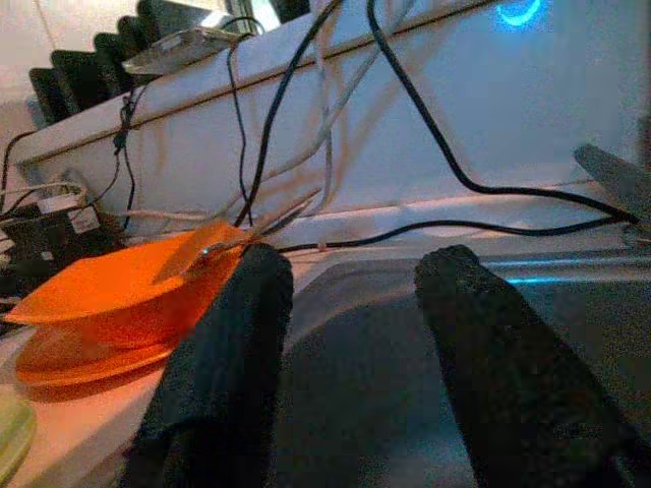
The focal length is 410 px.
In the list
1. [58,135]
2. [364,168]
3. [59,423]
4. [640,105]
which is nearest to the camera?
[59,423]

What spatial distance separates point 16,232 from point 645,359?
0.727 m

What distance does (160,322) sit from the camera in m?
0.300

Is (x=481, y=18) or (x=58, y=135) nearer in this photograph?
(x=481, y=18)

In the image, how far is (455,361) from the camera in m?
0.076

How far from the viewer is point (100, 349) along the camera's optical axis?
0.335 meters

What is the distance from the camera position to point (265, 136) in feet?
1.233

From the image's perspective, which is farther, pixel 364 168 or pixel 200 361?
pixel 364 168

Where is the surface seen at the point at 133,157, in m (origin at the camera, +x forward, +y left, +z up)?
(0.603, 0.281, 0.120)

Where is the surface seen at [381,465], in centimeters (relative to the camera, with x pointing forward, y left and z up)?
(32.6, -4.6, -18.1)

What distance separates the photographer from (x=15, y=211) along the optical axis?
2.024 ft

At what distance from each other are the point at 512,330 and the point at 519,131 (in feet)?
1.038

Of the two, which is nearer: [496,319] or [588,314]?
[496,319]

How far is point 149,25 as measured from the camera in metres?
0.546

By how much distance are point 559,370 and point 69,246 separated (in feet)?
2.182

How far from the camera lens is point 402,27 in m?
0.355

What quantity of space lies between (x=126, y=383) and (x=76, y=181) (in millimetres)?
550

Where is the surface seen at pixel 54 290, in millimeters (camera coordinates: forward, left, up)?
(360, 237, -46)

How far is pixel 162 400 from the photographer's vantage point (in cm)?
6.1

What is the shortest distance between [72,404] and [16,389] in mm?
77

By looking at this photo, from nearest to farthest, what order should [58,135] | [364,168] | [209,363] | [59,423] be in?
[209,363], [59,423], [364,168], [58,135]

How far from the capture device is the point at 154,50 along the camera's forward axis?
0.434 m

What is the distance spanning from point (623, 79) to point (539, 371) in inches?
12.79
